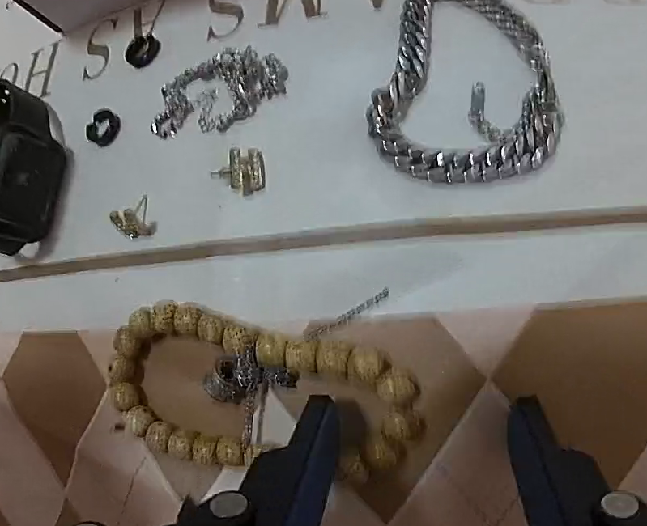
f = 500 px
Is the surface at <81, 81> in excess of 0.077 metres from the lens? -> Yes
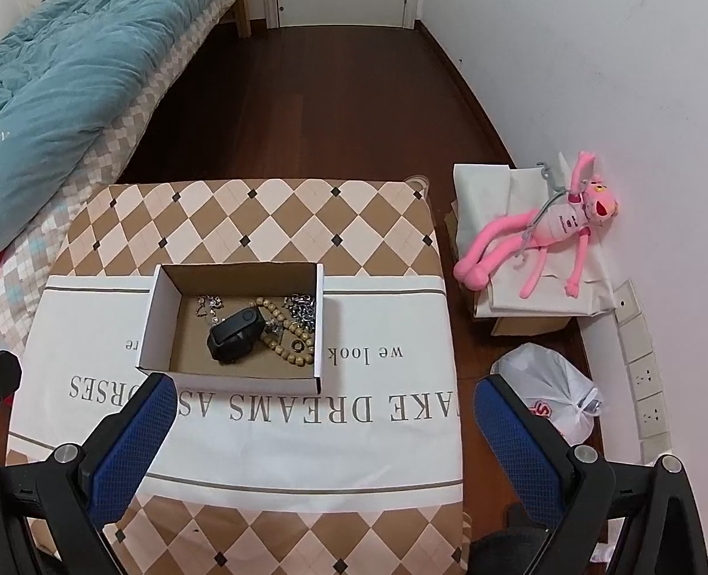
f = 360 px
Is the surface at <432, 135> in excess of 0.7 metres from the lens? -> Yes
